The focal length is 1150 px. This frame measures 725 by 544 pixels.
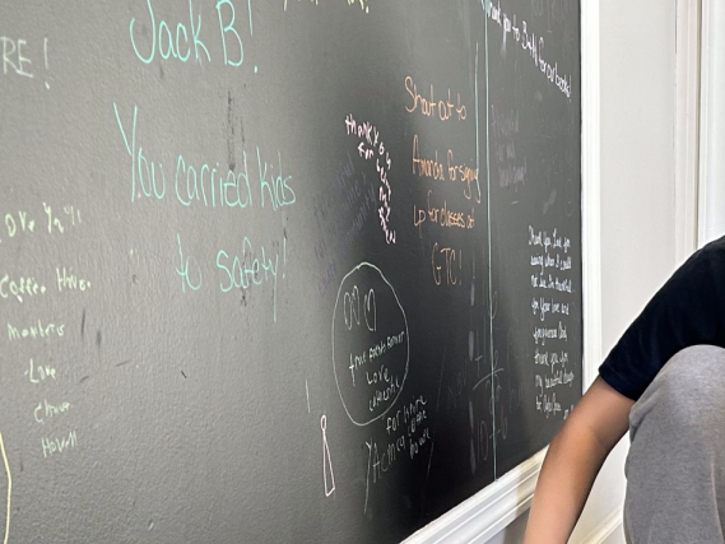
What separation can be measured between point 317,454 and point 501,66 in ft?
2.20

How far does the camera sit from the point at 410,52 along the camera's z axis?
1.25 meters

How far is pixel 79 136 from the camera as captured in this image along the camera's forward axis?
787mm

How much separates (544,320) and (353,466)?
651 mm

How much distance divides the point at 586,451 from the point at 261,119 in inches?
27.7

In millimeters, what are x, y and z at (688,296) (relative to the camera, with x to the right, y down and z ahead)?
(425, 31, 1472)

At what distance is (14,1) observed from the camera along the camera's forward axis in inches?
29.0

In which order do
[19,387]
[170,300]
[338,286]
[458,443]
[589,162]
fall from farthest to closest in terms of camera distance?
[589,162], [458,443], [338,286], [170,300], [19,387]

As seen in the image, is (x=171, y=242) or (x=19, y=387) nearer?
(x=19, y=387)

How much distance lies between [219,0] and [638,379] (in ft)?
2.59

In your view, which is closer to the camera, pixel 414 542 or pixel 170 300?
pixel 170 300

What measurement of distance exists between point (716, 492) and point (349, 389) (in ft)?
1.67

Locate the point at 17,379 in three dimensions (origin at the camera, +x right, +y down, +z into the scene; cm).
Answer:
(-21, 7, 73)

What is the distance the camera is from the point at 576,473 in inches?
56.8

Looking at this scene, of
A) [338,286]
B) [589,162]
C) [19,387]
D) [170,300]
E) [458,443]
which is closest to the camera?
[19,387]

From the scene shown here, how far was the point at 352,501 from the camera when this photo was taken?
1119 mm

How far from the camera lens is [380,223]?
1.18 metres

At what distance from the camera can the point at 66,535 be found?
0.77 m

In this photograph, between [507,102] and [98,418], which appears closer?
[98,418]

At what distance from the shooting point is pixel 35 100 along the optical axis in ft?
2.46

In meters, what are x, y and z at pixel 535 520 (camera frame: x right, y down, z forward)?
(0.22, 0.31, 1.42)

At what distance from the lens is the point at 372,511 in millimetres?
1157

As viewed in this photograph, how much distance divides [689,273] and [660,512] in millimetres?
332
